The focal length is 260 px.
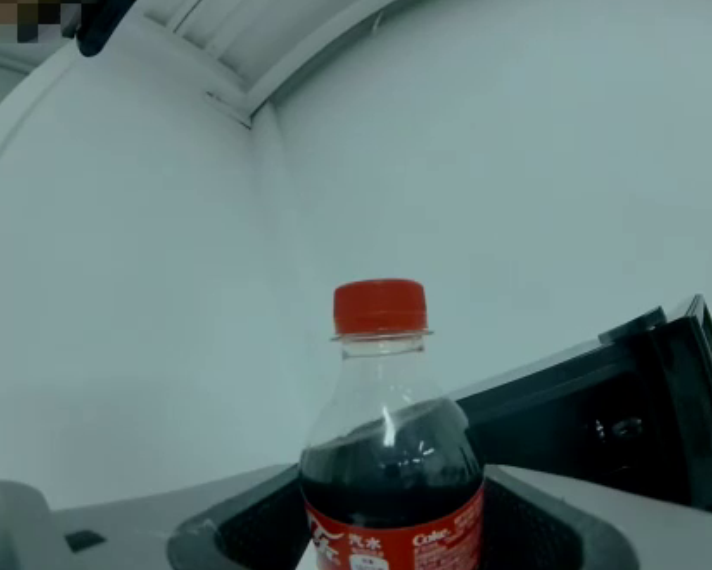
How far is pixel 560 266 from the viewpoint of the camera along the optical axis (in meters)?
0.50

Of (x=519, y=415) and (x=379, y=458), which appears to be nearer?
(x=379, y=458)

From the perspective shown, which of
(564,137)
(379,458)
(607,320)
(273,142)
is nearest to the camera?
(379,458)

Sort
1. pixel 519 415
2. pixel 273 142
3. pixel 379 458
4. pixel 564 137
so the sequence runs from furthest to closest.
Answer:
pixel 273 142, pixel 564 137, pixel 519 415, pixel 379 458

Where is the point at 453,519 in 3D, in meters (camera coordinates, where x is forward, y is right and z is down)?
(0.063, 0.032, 0.080)

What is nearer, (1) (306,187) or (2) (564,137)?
(2) (564,137)

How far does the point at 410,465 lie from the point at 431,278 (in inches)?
25.14

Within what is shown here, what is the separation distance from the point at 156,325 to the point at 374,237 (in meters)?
0.62

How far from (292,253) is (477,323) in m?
0.66

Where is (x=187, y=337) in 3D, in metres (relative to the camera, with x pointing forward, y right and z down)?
(0.586, -0.414, 0.112)

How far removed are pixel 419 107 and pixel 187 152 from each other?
83.5 cm

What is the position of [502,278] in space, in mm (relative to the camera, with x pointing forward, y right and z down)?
(573, 348, -25)

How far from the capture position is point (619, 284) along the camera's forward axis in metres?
0.41

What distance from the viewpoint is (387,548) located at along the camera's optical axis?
0.195 feet

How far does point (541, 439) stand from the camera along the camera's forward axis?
21.1 centimetres

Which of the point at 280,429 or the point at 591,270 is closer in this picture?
the point at 591,270

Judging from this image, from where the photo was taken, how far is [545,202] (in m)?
0.55

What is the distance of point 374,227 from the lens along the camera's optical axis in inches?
32.27

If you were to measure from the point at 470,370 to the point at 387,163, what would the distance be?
2.280 ft

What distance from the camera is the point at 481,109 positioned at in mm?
708

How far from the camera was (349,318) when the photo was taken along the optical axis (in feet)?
0.30

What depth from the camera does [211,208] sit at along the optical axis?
0.87m

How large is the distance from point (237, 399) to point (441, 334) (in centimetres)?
54.4
